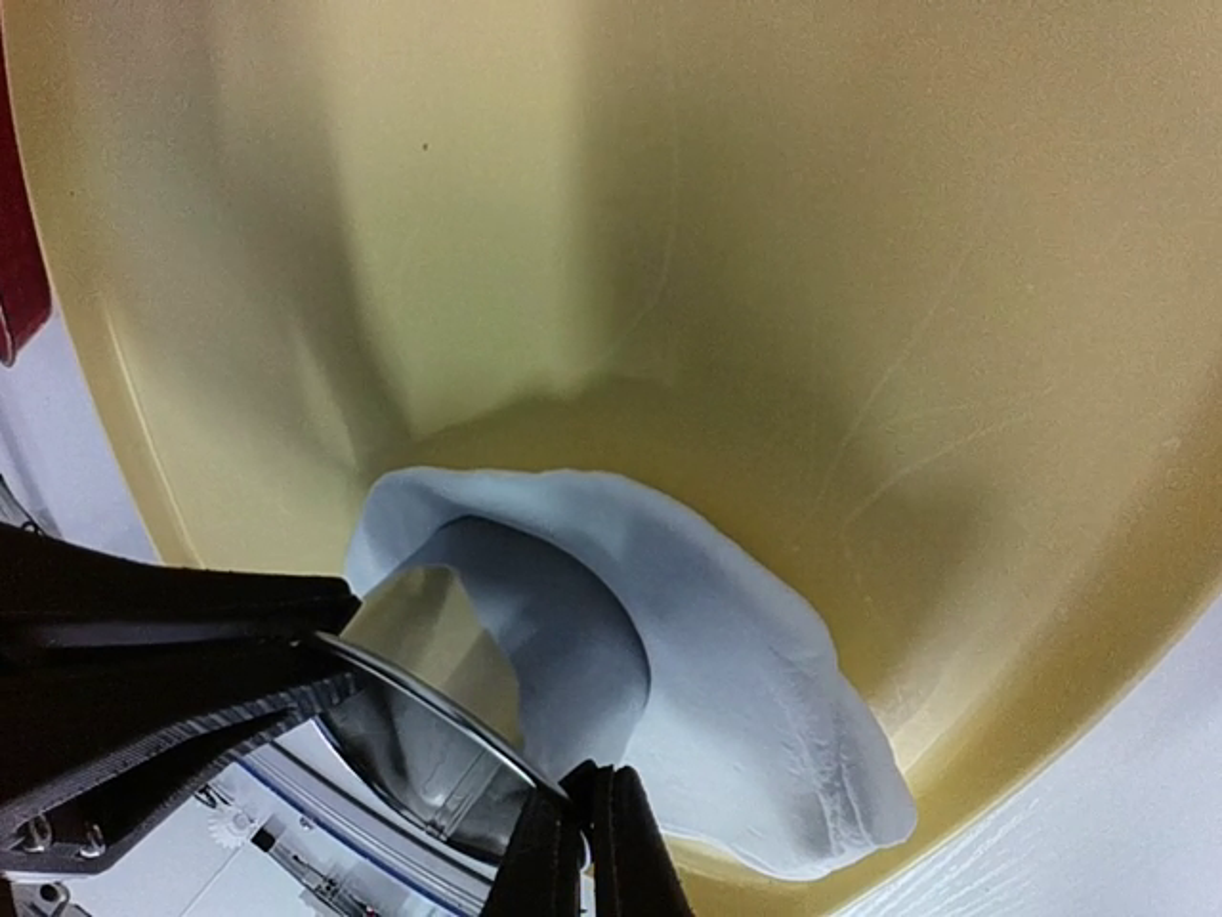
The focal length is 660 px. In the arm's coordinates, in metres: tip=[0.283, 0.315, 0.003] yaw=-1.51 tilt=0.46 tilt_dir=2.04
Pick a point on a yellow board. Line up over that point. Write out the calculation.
Yellow board: at (860, 276)
Where the gripper would land: (645, 723)
Offset right in the image ≈ 0.016 m
Offset up in the image ≈ 0.079 m
Image right, in the arm's axes = (cos(yaw), sin(yaw)) = (cos(-1.51), sin(-1.51)) = (0.061, -0.998)
Image up, in the arm's axes = (-sin(yaw), cos(yaw)) = (0.998, 0.061)
Move = offset right × image right + offset up × image up = 0.016 × (0.061, -0.998) + 0.079 × (0.998, 0.061) = (0.080, -0.011) m
Target = tip + move = (0.283, 0.315) + (0.080, -0.011) = (0.363, 0.304) m
Length of the move = √(0.080² + (-0.011)²) = 0.081 m
Lined up already (within 0.02 m)? 0.081 ≥ 0.02, so no
